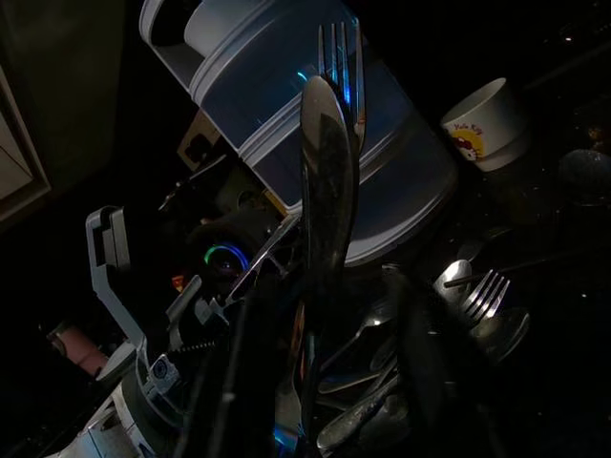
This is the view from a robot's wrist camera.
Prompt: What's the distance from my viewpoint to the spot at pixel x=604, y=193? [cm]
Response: 28.1 centimetres

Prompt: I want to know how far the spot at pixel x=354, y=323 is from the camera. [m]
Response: 0.393 metres

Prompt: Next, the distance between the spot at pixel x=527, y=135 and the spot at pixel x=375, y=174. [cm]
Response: 17.2 centimetres

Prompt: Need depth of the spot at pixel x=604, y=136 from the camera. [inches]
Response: 13.7 inches

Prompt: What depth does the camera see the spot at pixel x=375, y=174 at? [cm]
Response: 46.0 centimetres

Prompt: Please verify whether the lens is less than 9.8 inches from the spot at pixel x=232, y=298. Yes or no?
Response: yes

